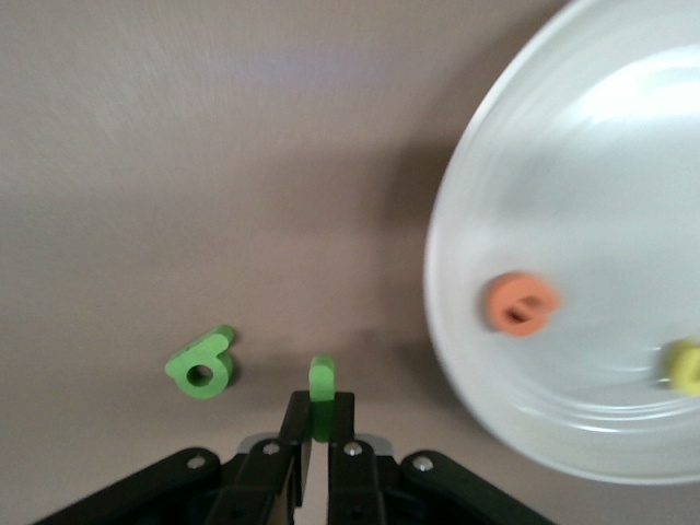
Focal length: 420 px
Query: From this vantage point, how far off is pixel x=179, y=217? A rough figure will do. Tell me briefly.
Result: The depth is 17 cm.
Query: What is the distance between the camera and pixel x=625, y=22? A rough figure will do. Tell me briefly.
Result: Pixel x=625, y=22 sits about 14 cm away.
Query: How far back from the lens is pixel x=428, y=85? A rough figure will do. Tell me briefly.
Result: 15 cm, roughly.
